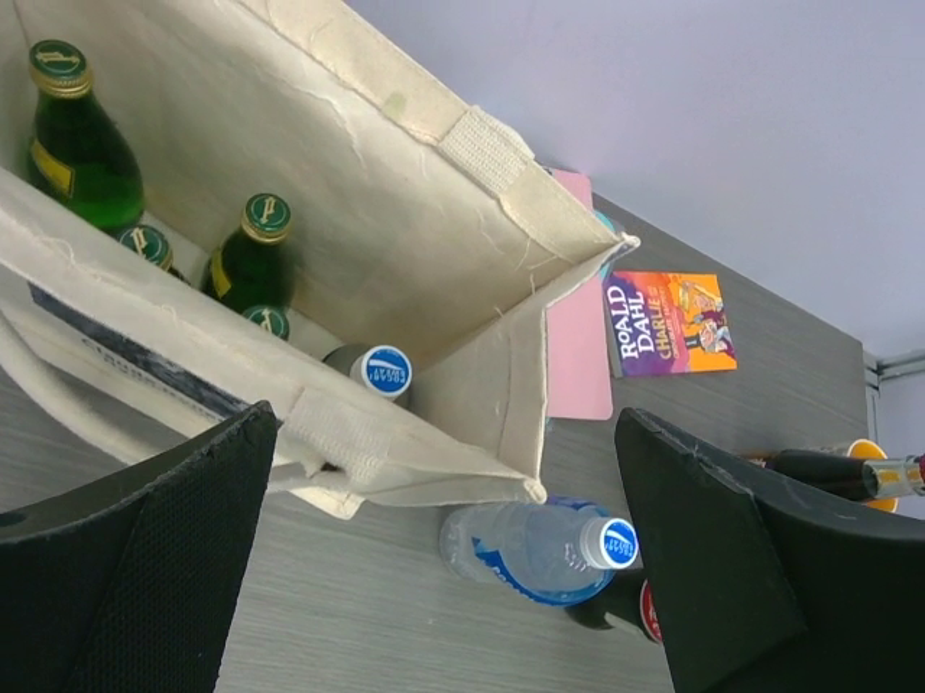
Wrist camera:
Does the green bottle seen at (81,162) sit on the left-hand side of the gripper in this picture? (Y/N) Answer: Y
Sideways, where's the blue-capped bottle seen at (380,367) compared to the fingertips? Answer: left by 41 mm
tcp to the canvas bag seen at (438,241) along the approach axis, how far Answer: 170 mm
